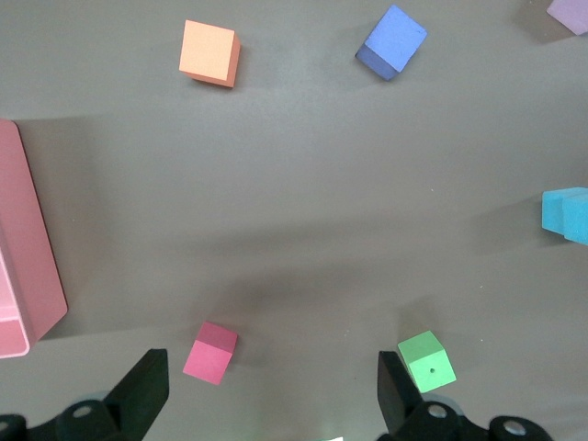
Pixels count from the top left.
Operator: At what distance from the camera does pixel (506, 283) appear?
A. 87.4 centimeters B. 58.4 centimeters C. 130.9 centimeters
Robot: B
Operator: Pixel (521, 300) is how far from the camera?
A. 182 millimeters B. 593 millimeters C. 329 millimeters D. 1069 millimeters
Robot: B
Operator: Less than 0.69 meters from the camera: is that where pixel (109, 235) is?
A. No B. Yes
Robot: B
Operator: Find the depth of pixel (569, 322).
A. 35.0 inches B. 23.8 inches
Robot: B
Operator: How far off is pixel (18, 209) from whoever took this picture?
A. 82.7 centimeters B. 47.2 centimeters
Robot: B
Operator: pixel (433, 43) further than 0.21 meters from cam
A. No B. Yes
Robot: B
